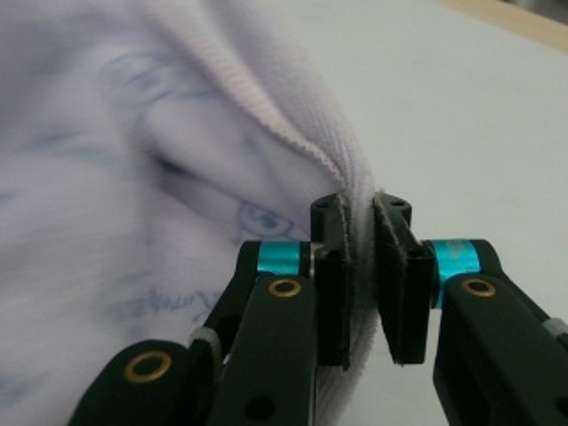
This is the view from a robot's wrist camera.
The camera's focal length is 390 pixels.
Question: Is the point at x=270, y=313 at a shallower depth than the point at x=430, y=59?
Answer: Yep

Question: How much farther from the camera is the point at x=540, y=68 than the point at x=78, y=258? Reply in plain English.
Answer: 10.7 centimeters farther.

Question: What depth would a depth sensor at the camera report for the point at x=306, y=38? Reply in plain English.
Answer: Estimated at 21.5 centimeters.

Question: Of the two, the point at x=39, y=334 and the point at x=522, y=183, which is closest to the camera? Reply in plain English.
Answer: I'd say the point at x=39, y=334.

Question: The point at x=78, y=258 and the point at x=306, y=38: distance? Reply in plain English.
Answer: approx 16.5 centimeters

